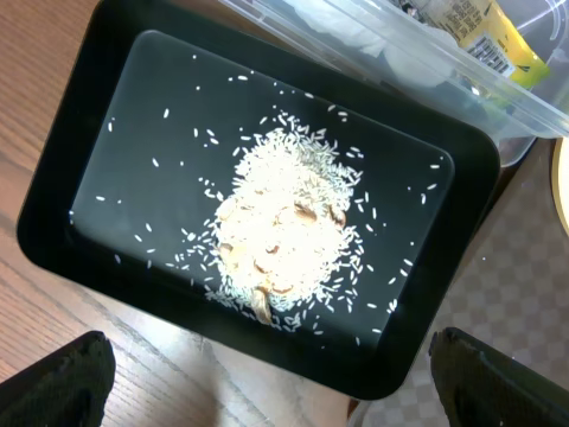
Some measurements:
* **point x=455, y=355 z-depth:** 0.087 m
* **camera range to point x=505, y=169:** 0.281 m
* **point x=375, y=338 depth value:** 0.289 m
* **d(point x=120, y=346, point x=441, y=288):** 0.236 m
